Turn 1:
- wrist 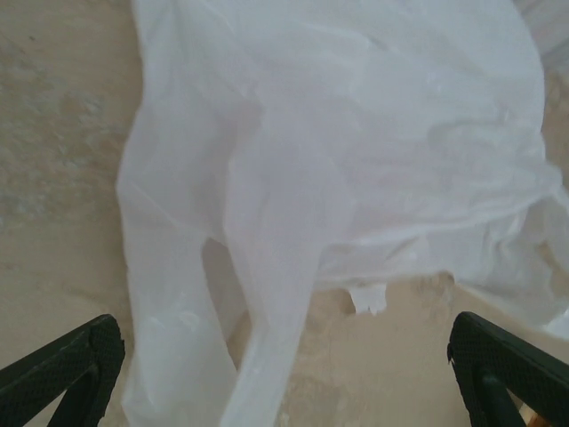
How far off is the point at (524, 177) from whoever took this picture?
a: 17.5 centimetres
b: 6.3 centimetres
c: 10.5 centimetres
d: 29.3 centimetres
d

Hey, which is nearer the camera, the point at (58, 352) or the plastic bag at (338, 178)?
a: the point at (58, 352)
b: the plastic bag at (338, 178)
a

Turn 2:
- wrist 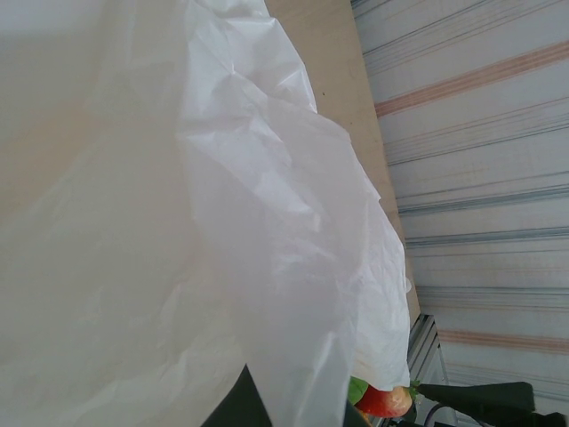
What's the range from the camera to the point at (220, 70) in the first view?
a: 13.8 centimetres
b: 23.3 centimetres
b

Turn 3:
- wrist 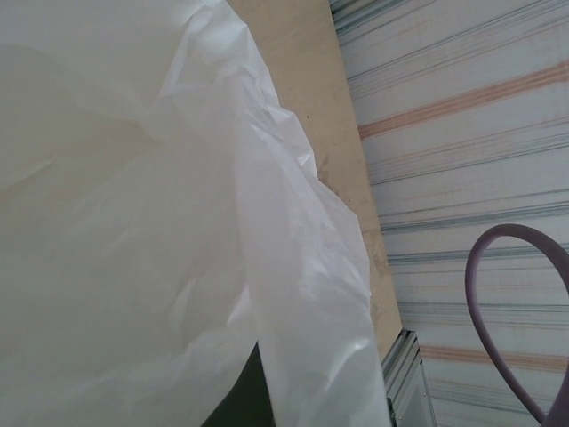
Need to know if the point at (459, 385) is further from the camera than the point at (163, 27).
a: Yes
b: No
a

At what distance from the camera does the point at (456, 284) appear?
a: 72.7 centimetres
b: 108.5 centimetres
a

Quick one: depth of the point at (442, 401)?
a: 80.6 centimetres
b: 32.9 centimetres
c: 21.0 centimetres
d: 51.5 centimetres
a

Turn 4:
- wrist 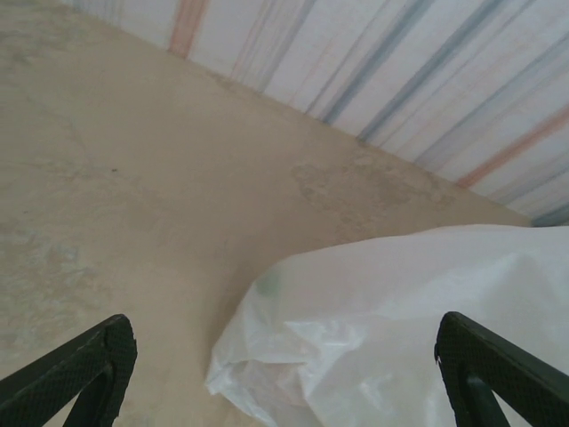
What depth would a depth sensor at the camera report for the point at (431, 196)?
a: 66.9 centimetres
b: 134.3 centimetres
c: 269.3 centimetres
a

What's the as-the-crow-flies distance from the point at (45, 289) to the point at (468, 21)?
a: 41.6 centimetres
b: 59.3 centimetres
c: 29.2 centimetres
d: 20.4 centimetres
b

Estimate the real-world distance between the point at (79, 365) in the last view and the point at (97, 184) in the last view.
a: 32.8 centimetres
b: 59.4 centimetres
a

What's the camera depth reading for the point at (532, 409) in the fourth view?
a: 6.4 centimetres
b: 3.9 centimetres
a

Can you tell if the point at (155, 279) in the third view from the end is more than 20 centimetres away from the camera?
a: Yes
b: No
a

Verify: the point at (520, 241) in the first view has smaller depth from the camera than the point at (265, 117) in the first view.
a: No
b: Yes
a

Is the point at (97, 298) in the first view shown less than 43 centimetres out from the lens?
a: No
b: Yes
b

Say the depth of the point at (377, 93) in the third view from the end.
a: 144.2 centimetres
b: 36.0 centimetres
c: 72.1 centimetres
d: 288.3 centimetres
c

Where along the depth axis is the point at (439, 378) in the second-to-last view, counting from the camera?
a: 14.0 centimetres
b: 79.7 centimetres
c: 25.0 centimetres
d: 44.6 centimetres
b

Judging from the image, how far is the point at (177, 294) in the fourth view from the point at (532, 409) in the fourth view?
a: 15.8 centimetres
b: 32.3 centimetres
b

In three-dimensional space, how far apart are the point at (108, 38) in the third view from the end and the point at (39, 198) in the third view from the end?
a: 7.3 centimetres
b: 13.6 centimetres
b

